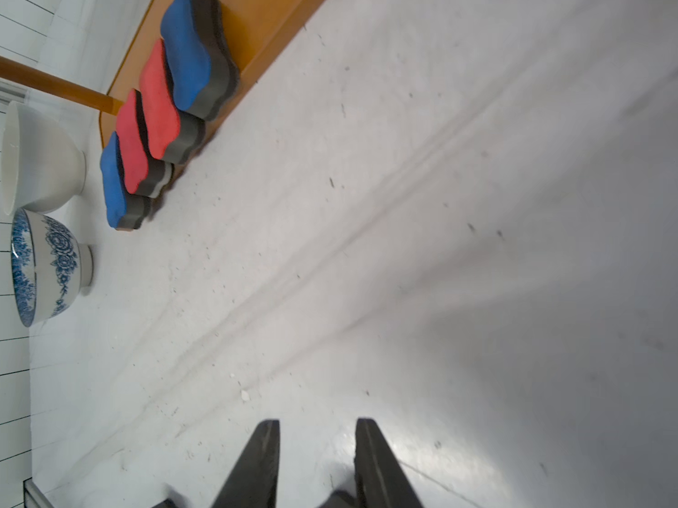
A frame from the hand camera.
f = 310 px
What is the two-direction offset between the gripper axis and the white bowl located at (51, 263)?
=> left by 26.8 centimeters, then down by 4.9 centimeters
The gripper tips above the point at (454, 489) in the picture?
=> yes
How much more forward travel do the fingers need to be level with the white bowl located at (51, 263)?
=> 20.8 centimeters
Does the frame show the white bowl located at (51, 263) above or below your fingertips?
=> above
